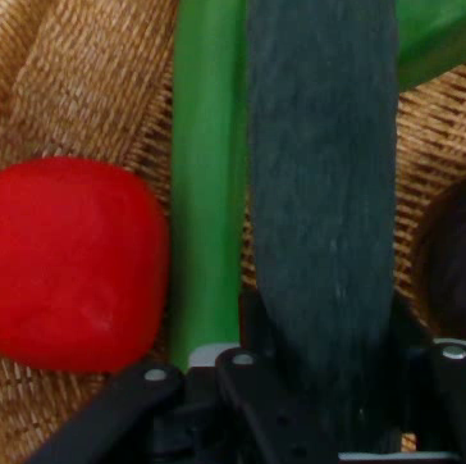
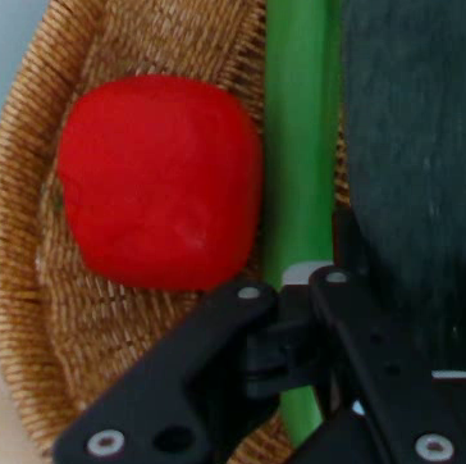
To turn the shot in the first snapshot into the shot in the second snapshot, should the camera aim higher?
no
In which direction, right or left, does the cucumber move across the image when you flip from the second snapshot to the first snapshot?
left
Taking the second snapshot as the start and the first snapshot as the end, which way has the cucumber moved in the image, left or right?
left
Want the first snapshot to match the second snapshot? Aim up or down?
down
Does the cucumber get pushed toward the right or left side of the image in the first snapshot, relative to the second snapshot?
left
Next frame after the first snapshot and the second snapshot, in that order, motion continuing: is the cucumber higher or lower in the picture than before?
higher
